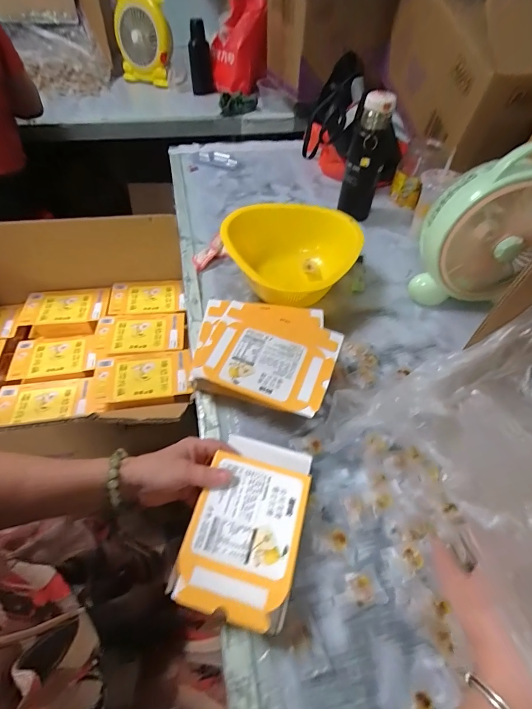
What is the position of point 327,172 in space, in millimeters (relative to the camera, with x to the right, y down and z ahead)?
(163, -478, 900)

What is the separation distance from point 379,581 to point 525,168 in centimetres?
54.2

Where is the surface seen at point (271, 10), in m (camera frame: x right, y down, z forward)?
(0.018, -1.144, 1.138)

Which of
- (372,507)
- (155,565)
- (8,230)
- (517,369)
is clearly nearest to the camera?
(517,369)

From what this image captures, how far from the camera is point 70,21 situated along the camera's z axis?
1.239m

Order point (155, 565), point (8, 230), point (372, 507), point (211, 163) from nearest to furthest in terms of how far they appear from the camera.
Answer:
point (372, 507) → point (155, 565) → point (8, 230) → point (211, 163)

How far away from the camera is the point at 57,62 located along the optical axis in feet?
3.838

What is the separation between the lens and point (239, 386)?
431 millimetres

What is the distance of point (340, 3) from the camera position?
0.889 metres

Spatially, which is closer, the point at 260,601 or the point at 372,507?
the point at 260,601

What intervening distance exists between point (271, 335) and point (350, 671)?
0.361 metres

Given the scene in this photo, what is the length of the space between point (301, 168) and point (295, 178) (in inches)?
1.09

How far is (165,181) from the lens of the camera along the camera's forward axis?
1.535 meters

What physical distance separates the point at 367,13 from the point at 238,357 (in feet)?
3.699

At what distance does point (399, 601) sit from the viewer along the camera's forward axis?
337 millimetres

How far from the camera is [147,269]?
76.0cm

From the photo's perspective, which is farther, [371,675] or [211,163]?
[211,163]

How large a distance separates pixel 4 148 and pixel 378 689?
1.288 meters

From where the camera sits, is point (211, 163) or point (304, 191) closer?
point (304, 191)

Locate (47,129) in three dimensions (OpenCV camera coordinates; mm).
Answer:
(-682, -705, 1070)

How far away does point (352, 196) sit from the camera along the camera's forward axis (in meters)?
0.747

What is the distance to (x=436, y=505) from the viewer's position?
0.378 m

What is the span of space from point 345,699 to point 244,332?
0.387 m
